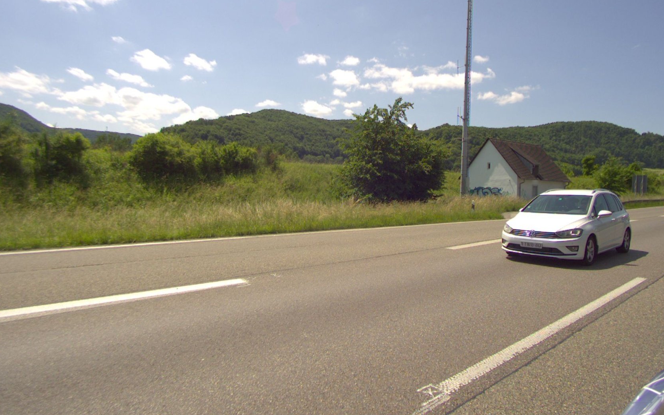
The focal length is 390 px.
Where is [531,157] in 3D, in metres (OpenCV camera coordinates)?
(20.97, -5.07, 40.81)

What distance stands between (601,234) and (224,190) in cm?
2404

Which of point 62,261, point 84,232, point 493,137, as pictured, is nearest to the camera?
point 62,261

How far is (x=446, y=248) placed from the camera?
9.97 metres

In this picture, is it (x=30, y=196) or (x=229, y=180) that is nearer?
(x=30, y=196)

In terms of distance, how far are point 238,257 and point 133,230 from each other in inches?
198

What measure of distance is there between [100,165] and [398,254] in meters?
23.1

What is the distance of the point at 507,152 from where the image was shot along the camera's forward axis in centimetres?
4044

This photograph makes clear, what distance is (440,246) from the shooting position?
10409 mm

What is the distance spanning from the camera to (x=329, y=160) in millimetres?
39994

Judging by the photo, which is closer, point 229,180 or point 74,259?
point 74,259

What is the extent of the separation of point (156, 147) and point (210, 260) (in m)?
21.0

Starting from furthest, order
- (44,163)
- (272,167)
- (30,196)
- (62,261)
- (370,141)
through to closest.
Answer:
(272,167) > (370,141) > (44,163) > (30,196) > (62,261)

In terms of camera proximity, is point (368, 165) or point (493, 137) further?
point (493, 137)

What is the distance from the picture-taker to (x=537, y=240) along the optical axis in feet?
26.9

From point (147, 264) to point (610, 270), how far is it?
899 centimetres

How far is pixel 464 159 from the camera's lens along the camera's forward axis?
37.1 meters

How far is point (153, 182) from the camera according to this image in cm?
2603

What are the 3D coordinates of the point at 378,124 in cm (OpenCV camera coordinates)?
(353, -607, 2964)

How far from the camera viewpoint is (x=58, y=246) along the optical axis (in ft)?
34.9

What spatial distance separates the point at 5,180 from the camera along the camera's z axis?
2120cm

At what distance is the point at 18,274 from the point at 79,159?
20.7 metres

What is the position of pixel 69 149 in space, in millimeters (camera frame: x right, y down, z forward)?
(-15736, -3343, 23875)
